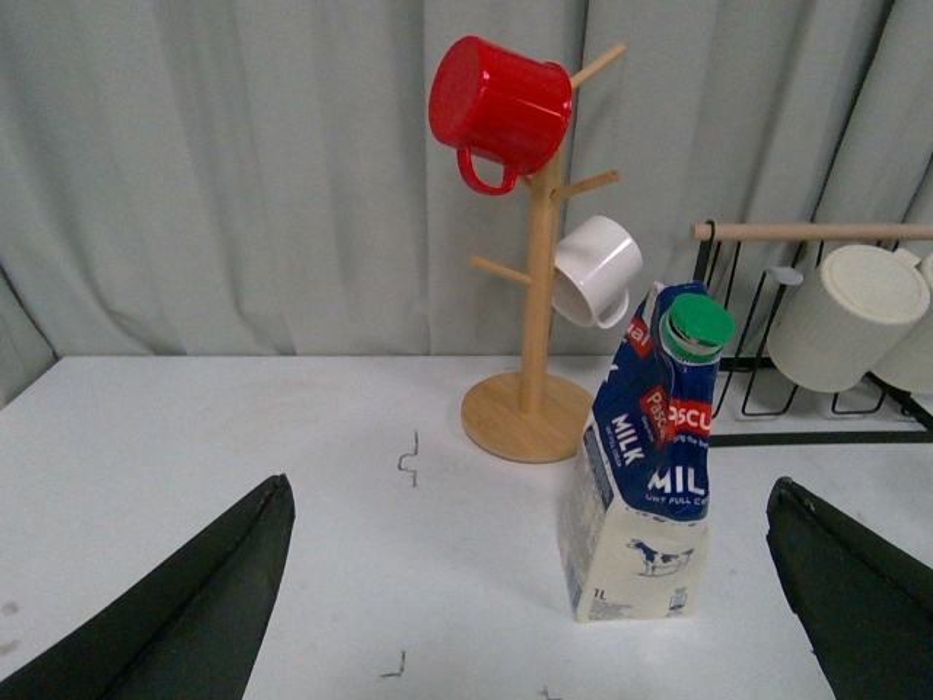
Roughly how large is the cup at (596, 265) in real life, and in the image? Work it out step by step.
Actual size ≈ 9.1 cm
Edge pixels: (576, 325), (611, 221)
Size in pixels = √((611 - 576)² + (325 - 221)²) = 110 px
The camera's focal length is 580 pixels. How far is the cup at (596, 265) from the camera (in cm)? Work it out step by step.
Distance from the camera = focal length × actual size / size in pixels = 580 × 9.1 / 110 = 48.0 cm
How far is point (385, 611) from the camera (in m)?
0.375
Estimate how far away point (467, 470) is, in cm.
48.9
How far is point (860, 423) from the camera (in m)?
0.540
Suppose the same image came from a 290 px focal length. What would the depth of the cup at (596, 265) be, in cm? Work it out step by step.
Distance from the camera = focal length × actual size / size in pixels = 290 × 9.1 / 110 = 24.0 cm
